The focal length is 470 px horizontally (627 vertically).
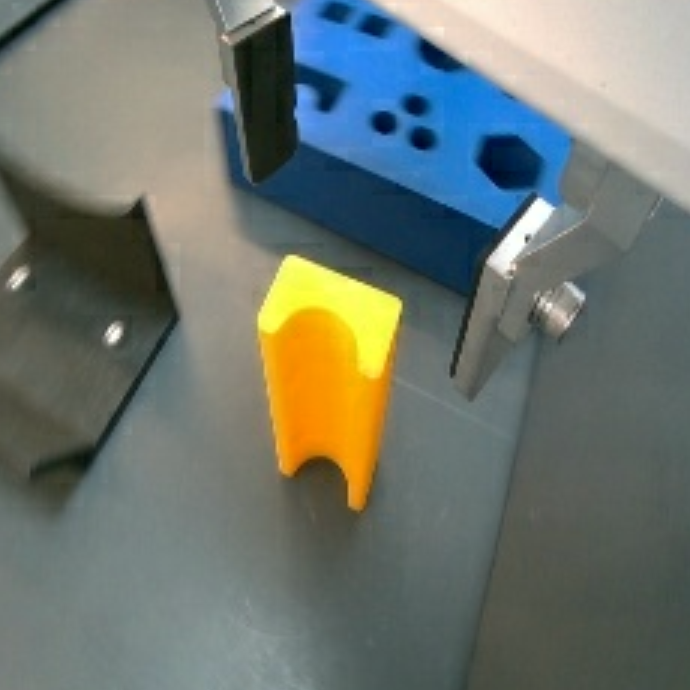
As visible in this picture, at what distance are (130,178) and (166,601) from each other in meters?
0.24

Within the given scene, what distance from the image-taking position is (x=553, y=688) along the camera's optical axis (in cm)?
17.8

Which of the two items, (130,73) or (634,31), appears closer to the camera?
(634,31)

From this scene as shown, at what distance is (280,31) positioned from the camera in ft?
0.40

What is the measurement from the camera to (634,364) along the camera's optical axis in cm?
22.6

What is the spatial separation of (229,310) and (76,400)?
0.310 ft

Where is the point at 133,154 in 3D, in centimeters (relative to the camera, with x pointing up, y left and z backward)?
(11.1, 16.4, -35.8)

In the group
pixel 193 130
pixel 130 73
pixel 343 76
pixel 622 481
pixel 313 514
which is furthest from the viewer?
pixel 130 73

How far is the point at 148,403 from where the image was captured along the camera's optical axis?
26.6 cm

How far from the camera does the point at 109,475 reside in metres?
0.25

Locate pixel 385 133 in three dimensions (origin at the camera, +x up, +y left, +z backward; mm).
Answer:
(107, -27, -315)

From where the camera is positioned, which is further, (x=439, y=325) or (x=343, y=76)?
(x=343, y=76)

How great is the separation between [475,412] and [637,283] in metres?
0.10

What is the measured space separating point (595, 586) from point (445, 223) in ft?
0.53

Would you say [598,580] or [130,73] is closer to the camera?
[598,580]

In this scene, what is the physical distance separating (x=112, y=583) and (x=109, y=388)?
0.08 meters

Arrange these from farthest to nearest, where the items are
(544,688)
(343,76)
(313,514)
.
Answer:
1. (343,76)
2. (313,514)
3. (544,688)

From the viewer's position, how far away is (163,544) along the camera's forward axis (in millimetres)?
233

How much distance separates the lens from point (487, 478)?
0.25m

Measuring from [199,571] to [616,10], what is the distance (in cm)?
22.9

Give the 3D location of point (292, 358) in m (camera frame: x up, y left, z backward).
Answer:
(-0.004, 0.021, -0.185)

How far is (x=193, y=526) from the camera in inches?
9.32

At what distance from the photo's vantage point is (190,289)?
0.30 meters
